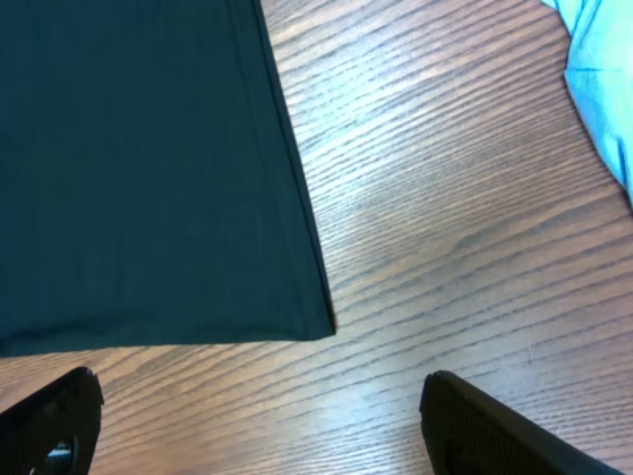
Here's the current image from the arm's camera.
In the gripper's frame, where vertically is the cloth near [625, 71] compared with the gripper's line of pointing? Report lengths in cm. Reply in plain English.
5.8 cm up.

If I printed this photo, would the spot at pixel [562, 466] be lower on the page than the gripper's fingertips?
Yes.

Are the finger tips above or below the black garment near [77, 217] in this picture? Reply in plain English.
The finger tips appear below the black garment near [77, 217] in the picture.

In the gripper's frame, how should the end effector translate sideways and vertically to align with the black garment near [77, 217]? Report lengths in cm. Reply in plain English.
To center the black garment near [77, 217] on the tool axis, the gripper moves 14.6 cm to the left and 5.5 cm down.

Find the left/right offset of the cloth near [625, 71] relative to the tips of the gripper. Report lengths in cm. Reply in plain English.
For the cloth near [625, 71]: 17.6 cm to the right.

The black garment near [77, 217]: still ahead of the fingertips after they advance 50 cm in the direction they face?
No.

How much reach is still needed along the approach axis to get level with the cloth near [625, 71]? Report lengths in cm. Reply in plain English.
About 14.9 cm, forward only.

